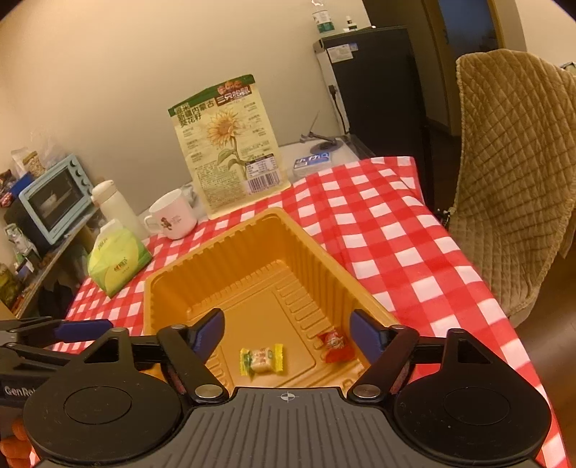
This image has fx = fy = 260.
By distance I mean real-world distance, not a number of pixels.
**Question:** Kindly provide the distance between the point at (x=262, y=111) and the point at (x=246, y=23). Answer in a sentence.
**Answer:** The vector from the point at (x=262, y=111) to the point at (x=246, y=23) has a length of 73.5 cm.

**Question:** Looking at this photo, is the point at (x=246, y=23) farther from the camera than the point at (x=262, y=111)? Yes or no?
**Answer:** Yes

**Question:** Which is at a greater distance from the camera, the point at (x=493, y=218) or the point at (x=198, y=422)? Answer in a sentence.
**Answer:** Of the point at (x=493, y=218) and the point at (x=198, y=422), the more remote from the camera is the point at (x=493, y=218).

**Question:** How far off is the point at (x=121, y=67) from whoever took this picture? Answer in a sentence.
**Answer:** The point at (x=121, y=67) sits 85.6 cm from the camera.

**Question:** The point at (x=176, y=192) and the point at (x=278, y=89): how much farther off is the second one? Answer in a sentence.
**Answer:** In this image, the point at (x=278, y=89) is behind the point at (x=176, y=192) by roughly 45.5 cm.

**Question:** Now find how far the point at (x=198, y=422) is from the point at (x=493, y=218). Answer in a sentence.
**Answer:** The point at (x=493, y=218) and the point at (x=198, y=422) sit about 85.0 cm from each other.

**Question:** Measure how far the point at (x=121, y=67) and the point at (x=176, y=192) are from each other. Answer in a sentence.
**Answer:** The point at (x=176, y=192) lies at a distance from the point at (x=121, y=67) of about 93.3 cm.

